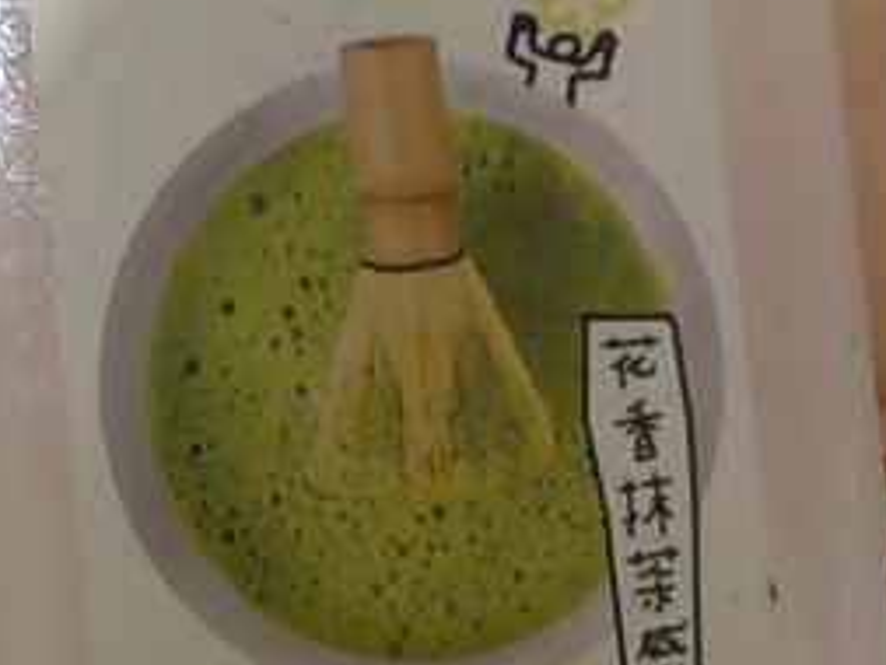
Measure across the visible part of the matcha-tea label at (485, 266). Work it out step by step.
Real span ≈ 3.3 cm
Opposite edges: (62, 313), (731, 240)
Span in pixels = √((731 − 62)² + (313 − 240)²) = 673 px
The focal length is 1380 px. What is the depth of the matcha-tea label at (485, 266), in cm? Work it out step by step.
Depth = focal length × real span / span in pixels = 1380 × 3.3 / 673 = 6.8 cm
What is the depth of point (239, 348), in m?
0.067
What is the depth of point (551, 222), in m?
0.068
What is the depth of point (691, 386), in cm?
6.9
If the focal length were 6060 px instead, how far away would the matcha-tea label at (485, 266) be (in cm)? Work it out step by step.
Depth = focal length × real span / span in pixels = 6060 × 3.3 / 673 = 29.7 cm
